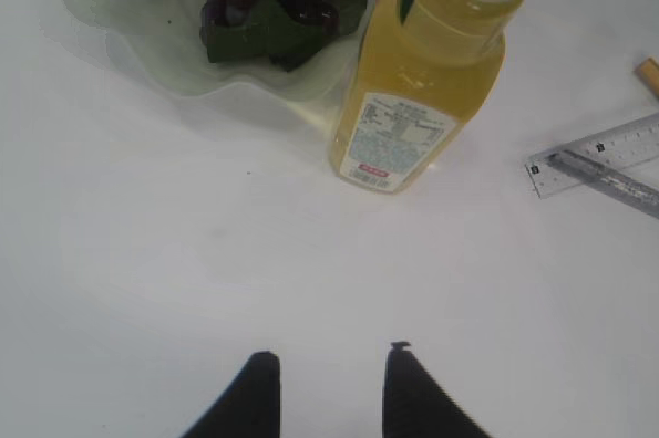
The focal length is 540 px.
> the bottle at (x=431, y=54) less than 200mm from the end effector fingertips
Yes
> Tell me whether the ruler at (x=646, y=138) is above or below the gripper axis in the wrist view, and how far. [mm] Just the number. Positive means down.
-6
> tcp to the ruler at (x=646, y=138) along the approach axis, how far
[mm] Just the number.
285
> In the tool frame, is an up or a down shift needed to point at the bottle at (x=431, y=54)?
up
